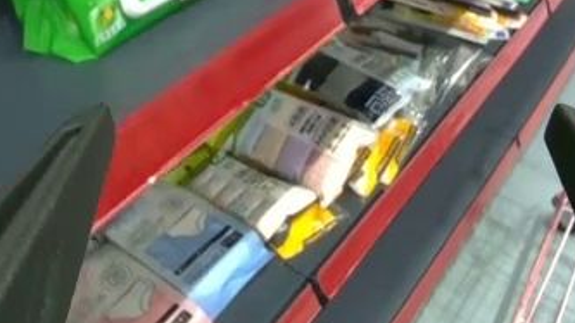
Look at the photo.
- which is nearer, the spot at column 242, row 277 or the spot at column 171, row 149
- The spot at column 171, row 149.
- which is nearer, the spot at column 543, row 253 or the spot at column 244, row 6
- The spot at column 244, row 6.
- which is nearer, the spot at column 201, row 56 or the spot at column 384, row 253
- The spot at column 201, row 56.
